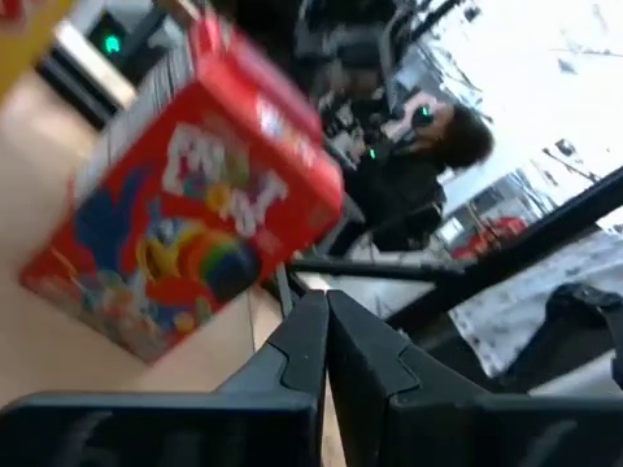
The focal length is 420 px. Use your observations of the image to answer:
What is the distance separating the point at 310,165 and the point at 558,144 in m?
4.385

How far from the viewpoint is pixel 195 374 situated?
222 mm

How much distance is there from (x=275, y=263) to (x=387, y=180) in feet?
5.525

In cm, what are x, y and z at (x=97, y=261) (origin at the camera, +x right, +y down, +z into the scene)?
(-8.9, 1.2, 17.0)

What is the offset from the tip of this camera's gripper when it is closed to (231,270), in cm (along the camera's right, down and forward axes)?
(-3.8, -0.5, 6.3)

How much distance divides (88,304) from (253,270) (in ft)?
0.253

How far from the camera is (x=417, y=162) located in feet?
5.823

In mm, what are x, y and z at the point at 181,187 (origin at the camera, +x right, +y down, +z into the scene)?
(-49, -17, 155)

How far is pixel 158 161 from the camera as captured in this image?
0.150 meters

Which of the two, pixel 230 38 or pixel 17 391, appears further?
pixel 230 38

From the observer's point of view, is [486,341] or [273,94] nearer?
[273,94]

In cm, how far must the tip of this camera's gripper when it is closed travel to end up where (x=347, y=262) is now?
51.6

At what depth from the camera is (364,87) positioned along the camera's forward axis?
0.279 meters

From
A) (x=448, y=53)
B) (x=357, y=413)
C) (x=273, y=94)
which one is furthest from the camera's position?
(x=448, y=53)

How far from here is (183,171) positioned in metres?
0.152

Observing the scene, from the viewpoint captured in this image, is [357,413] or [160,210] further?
[160,210]

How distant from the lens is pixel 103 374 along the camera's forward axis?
17.9cm

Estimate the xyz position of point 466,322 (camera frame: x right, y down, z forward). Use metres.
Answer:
(1.081, 0.623, 2.985)

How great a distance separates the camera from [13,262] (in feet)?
0.583

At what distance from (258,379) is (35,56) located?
0.180 meters

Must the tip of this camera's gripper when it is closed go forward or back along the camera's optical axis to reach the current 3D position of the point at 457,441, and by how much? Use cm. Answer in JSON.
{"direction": "back", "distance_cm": 6.8}

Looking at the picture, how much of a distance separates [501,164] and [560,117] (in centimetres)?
61.2

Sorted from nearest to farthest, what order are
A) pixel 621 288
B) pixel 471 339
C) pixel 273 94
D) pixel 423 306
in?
pixel 273 94, pixel 423 306, pixel 621 288, pixel 471 339

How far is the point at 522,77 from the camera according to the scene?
3.893 metres

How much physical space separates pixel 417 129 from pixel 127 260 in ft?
5.512

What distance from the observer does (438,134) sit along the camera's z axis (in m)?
1.701

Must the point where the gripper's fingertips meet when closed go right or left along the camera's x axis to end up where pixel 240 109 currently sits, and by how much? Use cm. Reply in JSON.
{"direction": "left", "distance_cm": 2.9}
